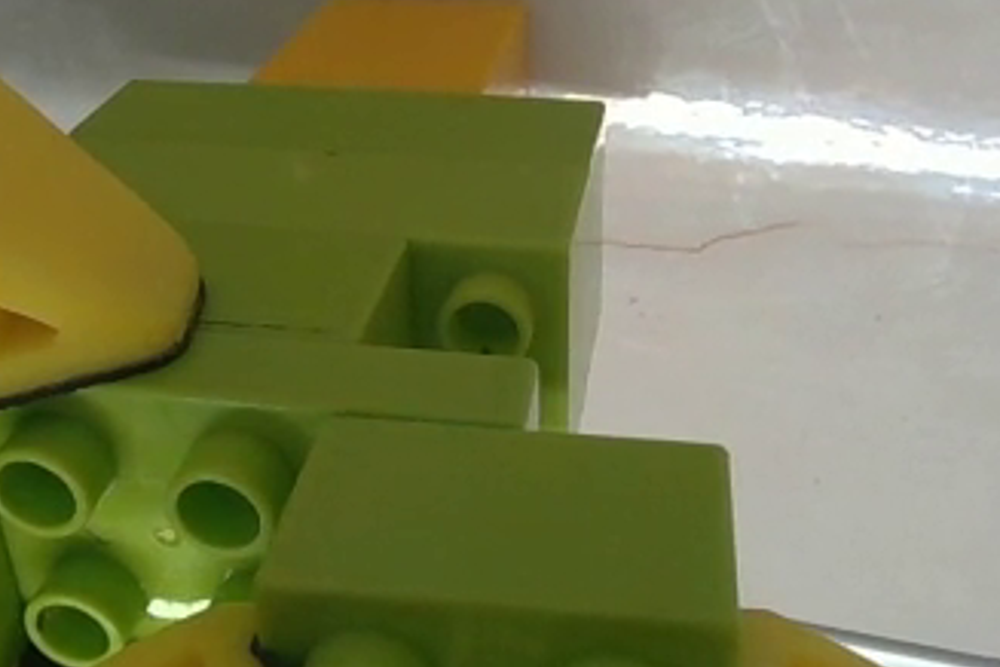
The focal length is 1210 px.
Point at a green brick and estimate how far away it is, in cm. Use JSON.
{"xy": [496, 610], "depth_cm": 7.9}
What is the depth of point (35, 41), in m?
0.20
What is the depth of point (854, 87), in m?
0.18
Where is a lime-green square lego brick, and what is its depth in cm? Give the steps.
Position in the image: (136, 488)
Edge pixels: (9, 552), (482, 359)
Size in pixels = √((482 − 9)² + (552 − 359)²) = 511 px
Real size ≈ 4.6 cm
Depth = focal length × real size / size in pixels = 1210 × 4.6 / 511 = 10.9 cm
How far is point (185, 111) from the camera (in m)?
0.14
